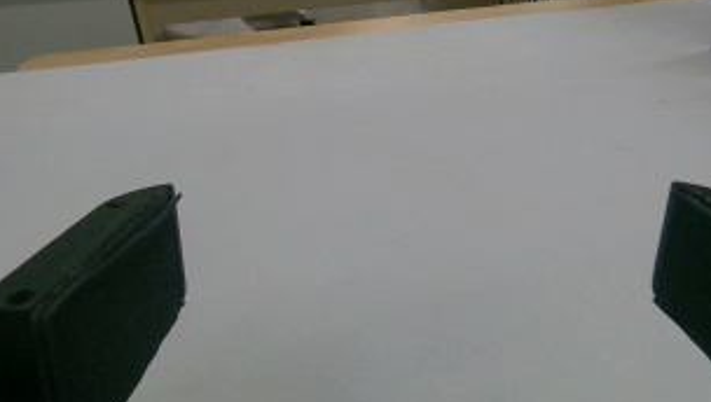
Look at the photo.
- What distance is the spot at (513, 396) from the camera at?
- 16.9 cm
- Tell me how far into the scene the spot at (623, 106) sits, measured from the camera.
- 33.3 cm
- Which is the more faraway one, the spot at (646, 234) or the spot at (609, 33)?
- The spot at (609, 33)
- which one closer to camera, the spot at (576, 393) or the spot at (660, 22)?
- The spot at (576, 393)
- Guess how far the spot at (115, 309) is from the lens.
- 7.1 cm
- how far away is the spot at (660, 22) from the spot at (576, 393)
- 44.6 cm
